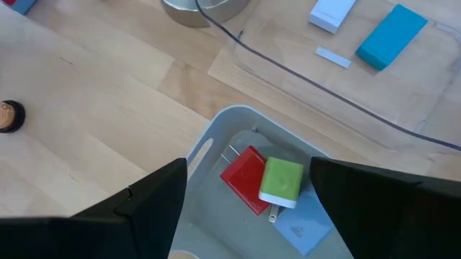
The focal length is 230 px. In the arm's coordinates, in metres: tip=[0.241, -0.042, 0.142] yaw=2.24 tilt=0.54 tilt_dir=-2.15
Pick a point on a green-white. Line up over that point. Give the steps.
Green-white: at (280, 179)
Where the gripper would land: (263, 166)
Offset right in the picture ~ 0.014 m
Offset up in the picture ~ -0.011 m
Picture right, in the arm's axes = (cos(yaw), sin(yaw)) = (cos(2.24), sin(2.24)) = (-0.620, 0.784)
Picture up, in the arm's axes = (-sin(yaw), cos(yaw)) = (-0.784, -0.620)
Move = offset right * picture right + offset up * picture up = 0.014 * (-0.620, 0.784) + (-0.011) * (-0.784, -0.620) = (0.000, 0.018) m
Target = tip + move = (0.241, -0.042) + (0.000, 0.018) = (0.241, -0.024) m
Length of the move = sqrt(0.000**2 + 0.018**2) = 0.018 m
Lined up before moving (within 0.02 m)? 0.018 < 0.02, so yes
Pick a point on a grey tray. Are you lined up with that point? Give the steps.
Grey tray: at (215, 137)
Where the gripper would land: (263, 166)
Offset right in the picture ~ -0.045 m
Offset up in the picture ~ 0.028 m
Picture right, in the arm's axes = (cos(yaw), sin(yaw)) = (cos(2.24), sin(2.24)) = (-0.620, 0.784)
Picture up, in the arm's axes = (-sin(yaw), cos(yaw)) = (-0.784, -0.620)
Move = offset right * picture right + offset up * picture up = -0.045 * (-0.620, 0.784) + 0.028 * (-0.784, -0.620) = (0.006, -0.053) m
Target = tip + move = (0.241, -0.042) + (0.006, -0.053) = (0.247, -0.095) m
Length of the move = sqrt(0.006**2 + (-0.053)**2) = 0.053 m
Lined up (within 0.02 m)? 0.053 >= 0.02, so no
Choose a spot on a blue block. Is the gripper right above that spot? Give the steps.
Blue block: at (302, 226)
Where the gripper would land: (263, 166)
Offset right in the picture ~ 0.034 m
Offset up in the picture ~ -0.057 m
Picture right, in the arm's axes = (cos(yaw), sin(yaw)) = (cos(2.24), sin(2.24)) = (-0.620, 0.784)
Picture up, in the arm's axes = (-sin(yaw), cos(yaw)) = (-0.784, -0.620)
Move = offset right * picture right + offset up * picture up = 0.034 * (-0.620, 0.784) + (-0.057) * (-0.784, -0.620) = (0.024, 0.062) m
Target = tip + move = (0.241, -0.042) + (0.024, 0.062) = (0.265, 0.020) m
Length of the move = sqrt(0.024**2 + 0.062**2) = 0.066 m
Lined up (within 0.02 m)? 0.066 >= 0.02, so no
